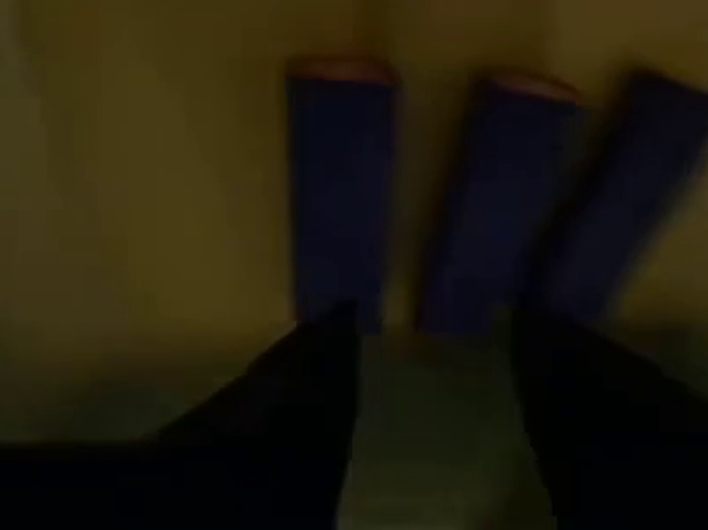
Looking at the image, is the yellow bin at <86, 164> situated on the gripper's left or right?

It's left for the yellow bin at <86, 164>.

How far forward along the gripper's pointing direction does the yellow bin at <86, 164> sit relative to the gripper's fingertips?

Around 4.6 centimeters forward.

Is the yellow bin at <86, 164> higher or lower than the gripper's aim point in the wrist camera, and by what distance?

That's 1.7 centimeters up, gripper frame.

